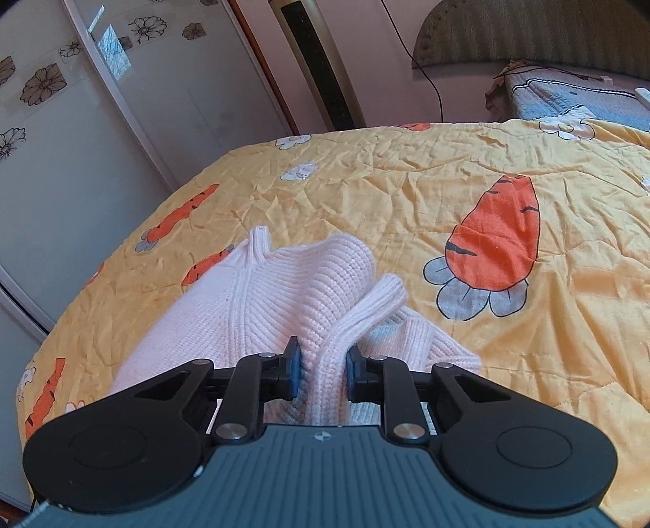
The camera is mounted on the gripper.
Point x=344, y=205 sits 36.3 cm from the camera.
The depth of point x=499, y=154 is 33.4 cm.
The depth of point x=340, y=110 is 83.4 cm.
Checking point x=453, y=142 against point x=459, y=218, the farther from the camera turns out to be point x=453, y=142.
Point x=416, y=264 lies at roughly 25.6 cm from the camera.
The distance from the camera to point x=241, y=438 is 5.6 cm.
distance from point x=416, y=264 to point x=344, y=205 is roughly 14.2 cm
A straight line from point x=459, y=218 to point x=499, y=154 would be 15.7 cm long.
